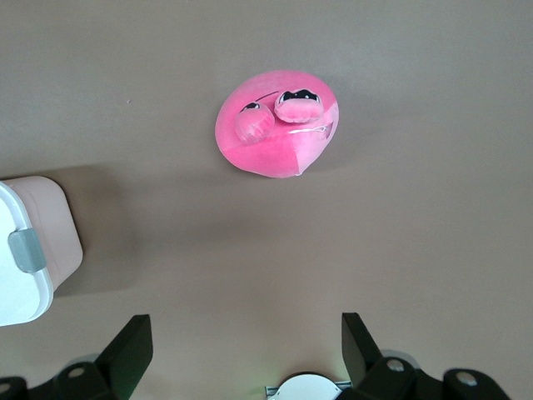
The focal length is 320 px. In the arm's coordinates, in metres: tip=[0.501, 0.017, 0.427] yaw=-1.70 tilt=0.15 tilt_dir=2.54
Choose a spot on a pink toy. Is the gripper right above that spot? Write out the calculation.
Pink toy: pixel (278, 120)
Spot straight below the gripper: (276, 175)
Gap right in the picture ≈ 0.009 m
Gap up in the picture ≈ 0.097 m
Picture right, in the arm's axes = (cos(yaw), sin(yaw)) = (cos(-1.70), sin(-1.70)) = (-0.129, -0.992)
Picture up, in the arm's axes = (-sin(yaw), cos(yaw)) = (0.992, -0.129)
Move = gap right × picture right + gap up × picture up = 0.009 × (-0.129, -0.992) + 0.097 × (0.992, -0.129) = (0.095, -0.021) m
Target = tip + move = (0.501, 0.017) + (0.095, -0.021) = (0.596, -0.004) m
Length of the move = √(0.095² + (-0.021)²) = 0.097 m
Lined up (within 0.02 m)? 0.097 ≥ 0.02, so no
